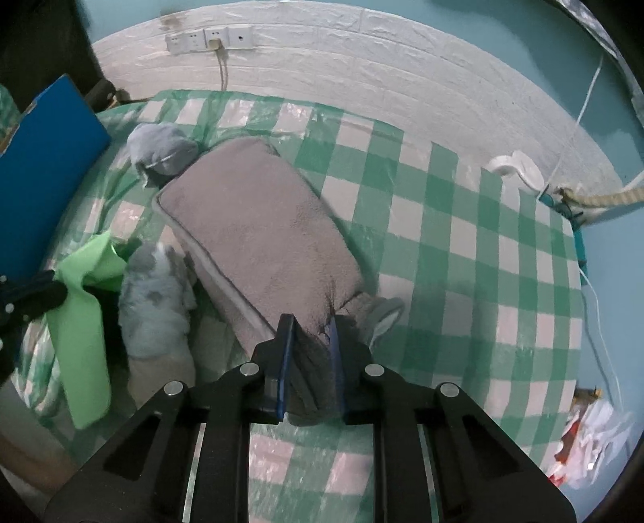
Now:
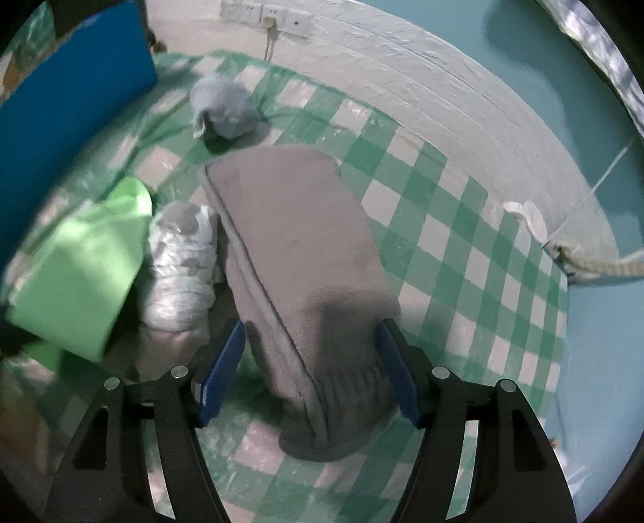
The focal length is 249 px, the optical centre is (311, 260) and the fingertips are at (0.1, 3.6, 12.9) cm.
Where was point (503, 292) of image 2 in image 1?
[499, 257]
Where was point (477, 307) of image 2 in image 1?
[471, 281]
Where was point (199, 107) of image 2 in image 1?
[133, 159]
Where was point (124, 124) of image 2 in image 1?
[90, 188]
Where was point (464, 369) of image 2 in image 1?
[468, 349]
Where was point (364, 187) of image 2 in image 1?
[319, 186]
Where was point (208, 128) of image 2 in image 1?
[151, 174]
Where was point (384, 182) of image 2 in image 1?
[339, 176]
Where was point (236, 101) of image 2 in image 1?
[159, 142]
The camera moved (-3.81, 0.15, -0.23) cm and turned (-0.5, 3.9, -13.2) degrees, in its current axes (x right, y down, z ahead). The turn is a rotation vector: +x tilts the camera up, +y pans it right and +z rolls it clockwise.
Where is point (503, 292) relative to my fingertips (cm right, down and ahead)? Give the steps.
In image 1: (499, 257)
Lens distortion: too large to triangulate
Depth by eye ≈ 20.2 cm
Right of the camera ≈ 20.0 cm
Down from the camera ≈ 3.4 cm
Offset = (right, down, depth) − fingertips = (20.0, 3.4, 20.2) − (0.1, 3.6, 12.9) = (19.9, -0.2, 7.3) cm
Between the fingers? no
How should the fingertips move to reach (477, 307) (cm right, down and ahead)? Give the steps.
In image 1: (471, 281)
Lens distortion: too large to triangulate
Depth by eye ≈ 19.4 cm
Right of the camera ≈ 15.6 cm
Down from the camera ≈ 4.4 cm
Offset = (right, down, depth) − fingertips = (15.6, 4.4, 19.4) − (0.1, 3.6, 12.9) = (15.5, 0.8, 6.5) cm
Between the fingers? no
